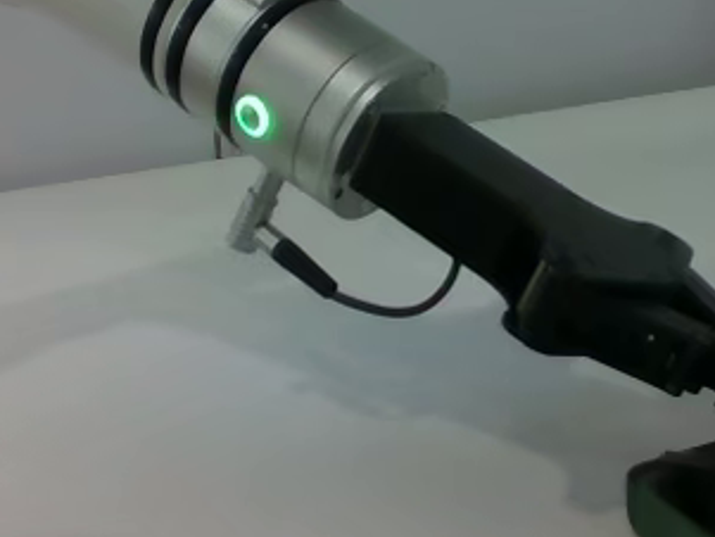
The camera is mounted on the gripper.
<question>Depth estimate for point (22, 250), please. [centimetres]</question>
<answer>Around 74.7 cm</answer>
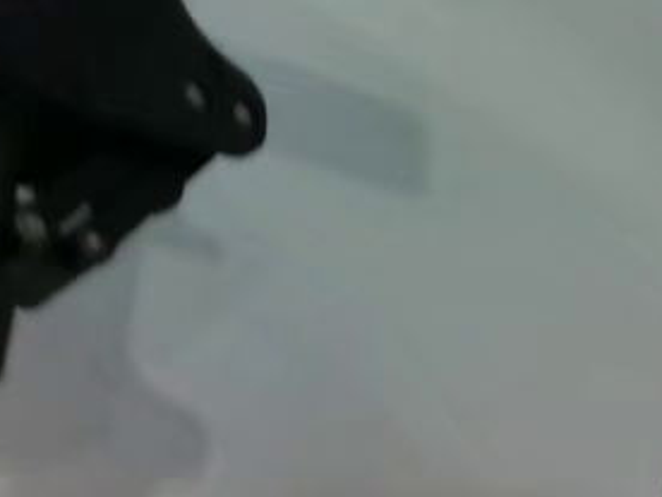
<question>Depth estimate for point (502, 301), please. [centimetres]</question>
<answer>Around 47.1 cm</answer>
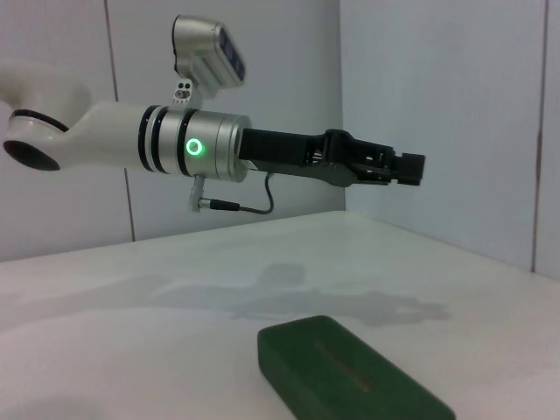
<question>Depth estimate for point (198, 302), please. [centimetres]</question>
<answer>Around 61.1 cm</answer>
